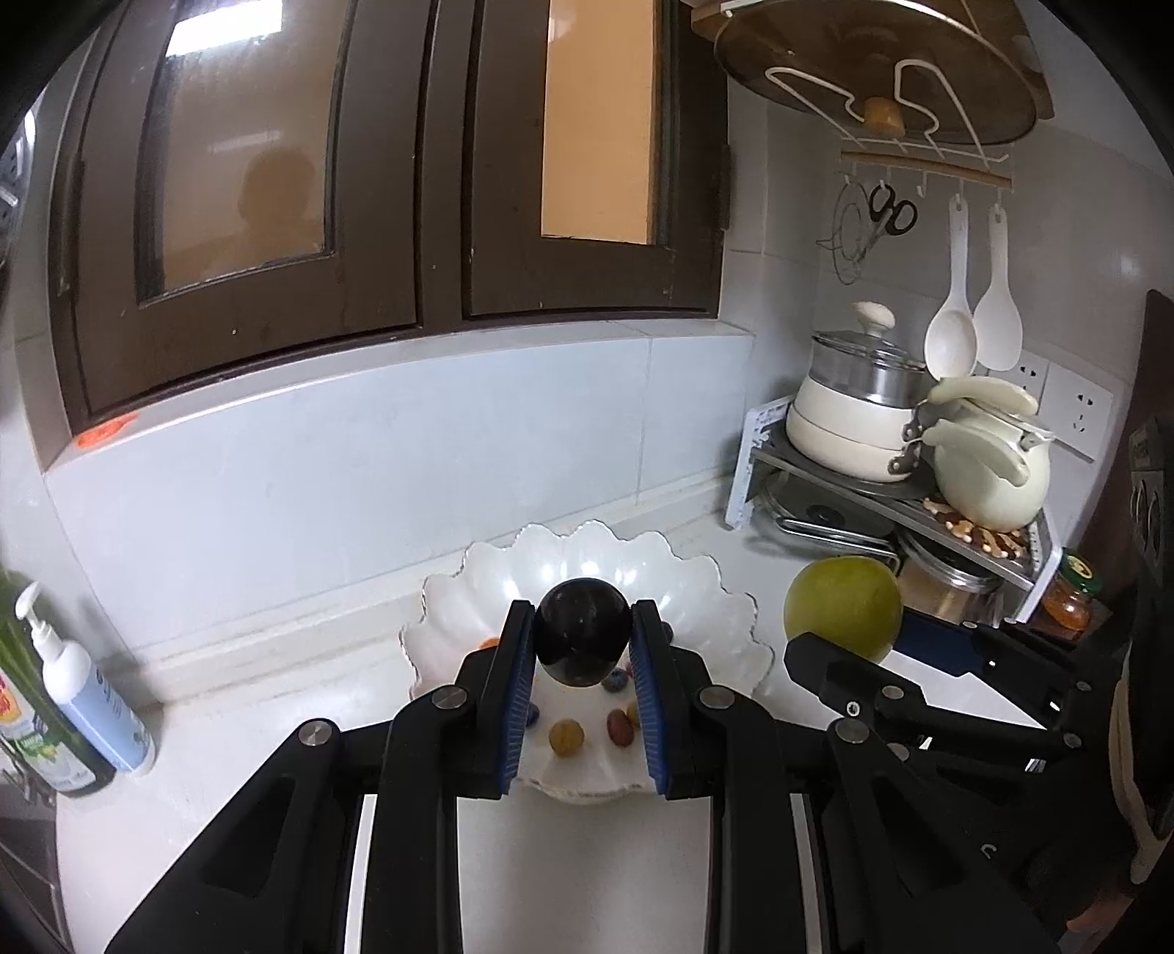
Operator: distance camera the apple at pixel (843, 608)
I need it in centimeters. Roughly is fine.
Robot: Somewhere near 13 cm.
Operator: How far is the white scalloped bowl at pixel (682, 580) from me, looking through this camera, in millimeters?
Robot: The depth is 418 mm.
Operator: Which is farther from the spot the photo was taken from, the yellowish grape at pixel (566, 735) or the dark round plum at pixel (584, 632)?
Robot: The yellowish grape, it's more distant.
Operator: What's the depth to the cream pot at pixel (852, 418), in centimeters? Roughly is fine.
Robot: 41 cm.
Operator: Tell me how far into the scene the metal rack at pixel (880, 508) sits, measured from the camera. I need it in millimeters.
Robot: The camera is 399 mm from the metal rack at pixel (880, 508).
